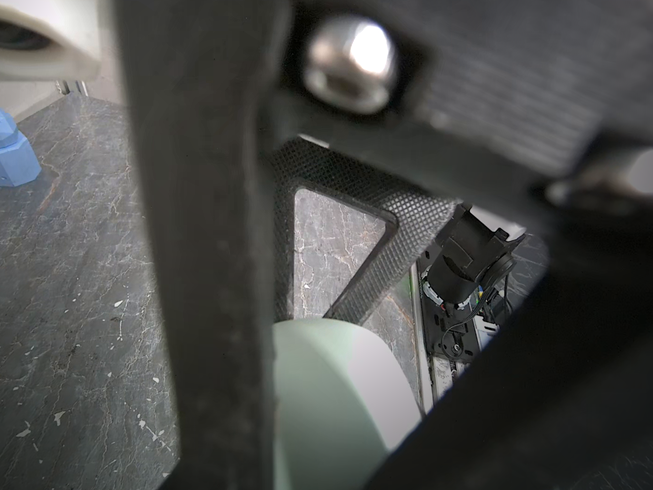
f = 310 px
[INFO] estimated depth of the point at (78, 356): 12.8 in
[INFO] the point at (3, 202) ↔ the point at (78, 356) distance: 10.5 in
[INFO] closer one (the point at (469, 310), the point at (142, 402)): the point at (142, 402)
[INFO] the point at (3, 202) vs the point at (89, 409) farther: the point at (3, 202)
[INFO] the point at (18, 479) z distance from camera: 10.3 in
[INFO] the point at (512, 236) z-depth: 13.5 in
